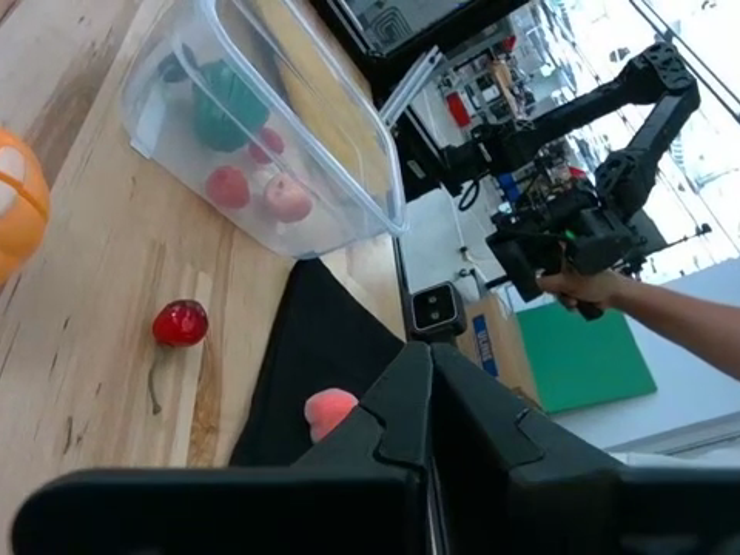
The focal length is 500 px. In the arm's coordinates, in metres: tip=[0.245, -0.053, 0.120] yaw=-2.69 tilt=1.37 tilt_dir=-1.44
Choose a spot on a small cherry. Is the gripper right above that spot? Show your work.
Small cherry: pixel (181, 324)
Spot straight below the gripper: (51, 517)
Error right in the picture ≈ 0.006 m
Error up in the picture ≈ 0.083 m
Picture right, in the arm's axes = (cos(yaw), sin(yaw)) = (cos(-2.69), sin(-2.69)) = (-0.900, -0.436)
Picture up, in the arm's axes = (-sin(yaw), cos(yaw)) = (0.436, -0.900)
Move = error right · picture right + error up · picture up = 0.006 · (-0.900, -0.436) + 0.083 · (0.436, -0.900) = (0.031, -0.077) m
New position = tip + move = (0.245, -0.053) + (0.031, -0.077) = (0.276, -0.130) m
Distance to move = √(0.031² + (-0.077)²) = 0.083 m
Lined up (within 0.02 m)? 0.083 ≥ 0.02, so no
